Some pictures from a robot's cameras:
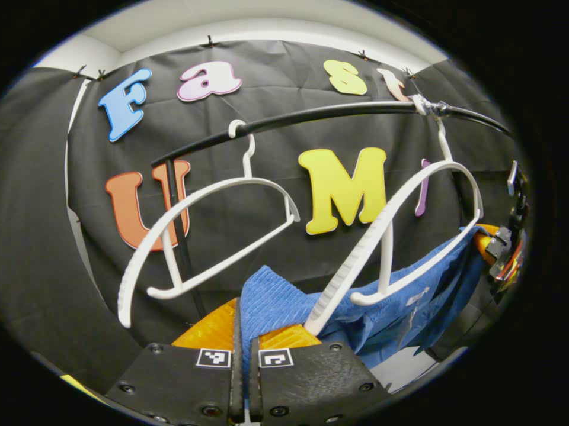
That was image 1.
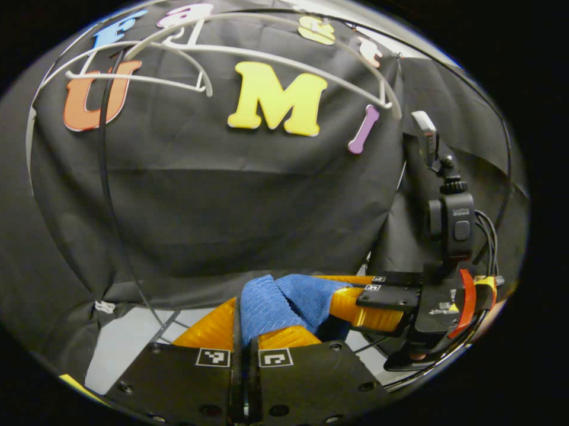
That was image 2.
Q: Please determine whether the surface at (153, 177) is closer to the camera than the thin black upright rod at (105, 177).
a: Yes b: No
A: b: No
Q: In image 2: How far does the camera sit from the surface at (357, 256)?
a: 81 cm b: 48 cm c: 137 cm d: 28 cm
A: a: 81 cm
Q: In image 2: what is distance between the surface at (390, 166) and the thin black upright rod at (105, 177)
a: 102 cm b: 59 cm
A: a: 102 cm
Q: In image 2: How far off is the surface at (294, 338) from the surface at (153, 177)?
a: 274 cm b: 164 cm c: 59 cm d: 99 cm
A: c: 59 cm
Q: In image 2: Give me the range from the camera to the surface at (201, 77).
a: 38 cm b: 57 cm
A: a: 38 cm
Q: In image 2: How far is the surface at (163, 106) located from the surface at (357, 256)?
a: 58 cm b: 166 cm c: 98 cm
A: c: 98 cm
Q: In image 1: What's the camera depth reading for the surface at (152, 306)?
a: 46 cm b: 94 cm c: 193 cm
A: a: 46 cm
